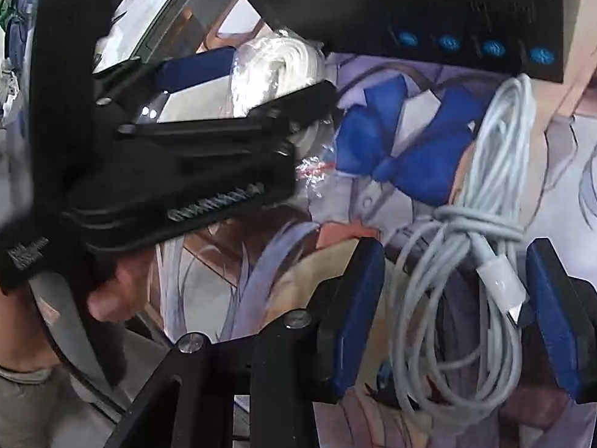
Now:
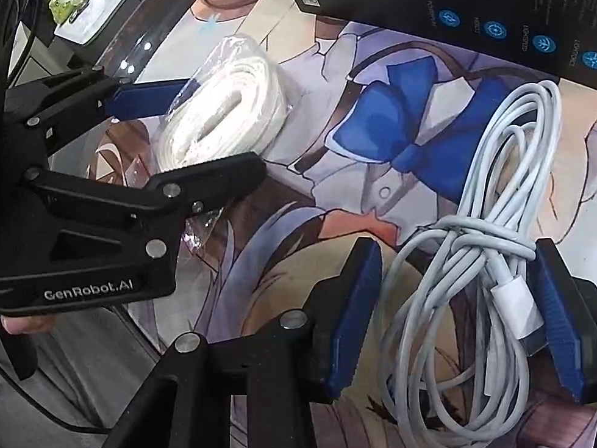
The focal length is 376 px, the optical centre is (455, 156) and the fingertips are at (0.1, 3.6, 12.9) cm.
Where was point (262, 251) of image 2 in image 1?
[271, 264]
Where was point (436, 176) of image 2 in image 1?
[410, 182]
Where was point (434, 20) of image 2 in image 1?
[397, 42]
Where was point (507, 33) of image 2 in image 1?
[460, 44]
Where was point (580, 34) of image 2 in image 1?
[522, 34]
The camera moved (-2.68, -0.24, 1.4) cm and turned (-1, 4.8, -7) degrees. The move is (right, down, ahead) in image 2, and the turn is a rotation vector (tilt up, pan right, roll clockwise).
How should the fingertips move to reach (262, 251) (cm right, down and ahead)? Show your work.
Same point in image 1: (271, 264)
Lens distortion: too large to triangulate
Estimated depth ≈ 13.9 cm
Right of the camera ≈ -8.1 cm
Down from the camera ≈ 4.0 cm
Offset = (right, down, depth) − fingertips = (-8.1, 4.0, 13.9) − (0.1, 3.6, 12.9) = (-8.2, 0.4, 1.0) cm
Is that point where the fingertips would close? no
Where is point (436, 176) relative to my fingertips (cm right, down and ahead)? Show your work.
Same point in image 1: (410, 182)
Lens distortion: small
Corrected for the turn = (410, 182) rotated by (1, -4.8, 7) degrees = (375, 168)
Parallax in x = 375 − 436 = -61 px
Pixels from centre = 375 − 455 = -80 px
Depth = (focal length × move right − pixels from centre × move ahead) / parallax = (376 × (-2.68) − (-80) × 1.4) / (-61) = (-1007.68 − (-112)) / (-61) = -895.68 / (-61) = 14.7 cm
Right of the camera = (x − centre x) × depth / focal length = (436 − 455) × 14.7 / 376 = -0.7 cm
Down from the camera = (y − centre y) × depth / focal length = (176 − 156) × 14.7 / 376 = 0.8 cm
Offset = (right, down, depth) − fingertips = (-0.7, 0.8, 14.7) − (0.1, 3.6, 12.9) = (-0.8, -2.8, 1.8) cm
Is that point where the fingertips would close? no
